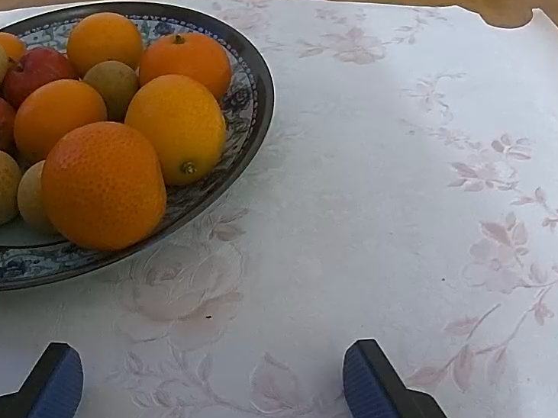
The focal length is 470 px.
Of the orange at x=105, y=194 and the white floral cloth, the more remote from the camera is the white floral cloth.
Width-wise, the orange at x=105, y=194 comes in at 3.3 centimeters.
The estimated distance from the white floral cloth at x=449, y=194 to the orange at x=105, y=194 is 12.0 centimeters.
